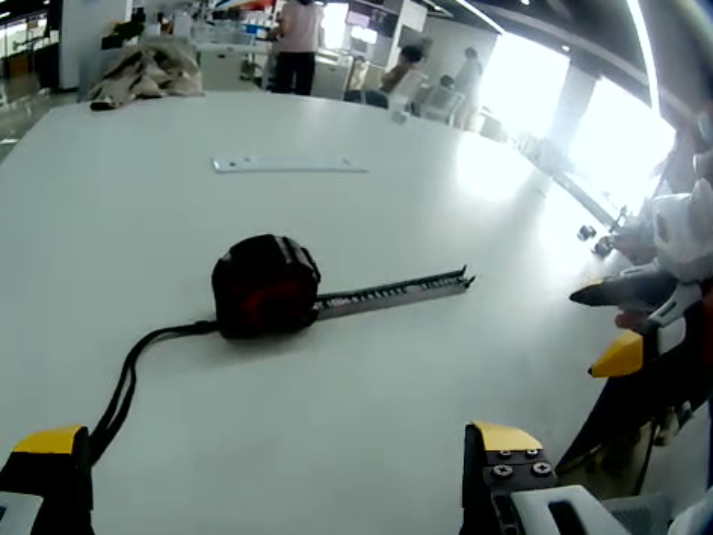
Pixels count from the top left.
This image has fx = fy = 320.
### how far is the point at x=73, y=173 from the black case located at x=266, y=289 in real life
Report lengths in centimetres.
approx 43.7 cm

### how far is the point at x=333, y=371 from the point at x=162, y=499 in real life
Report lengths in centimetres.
approx 17.4 cm

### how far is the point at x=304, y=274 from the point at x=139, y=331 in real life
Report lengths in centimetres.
approx 15.4 cm

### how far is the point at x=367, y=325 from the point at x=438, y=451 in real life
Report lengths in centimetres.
approx 14.2 cm

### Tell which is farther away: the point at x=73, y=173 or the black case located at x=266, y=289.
Farther: the point at x=73, y=173

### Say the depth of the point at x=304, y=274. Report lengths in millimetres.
240 mm or so.

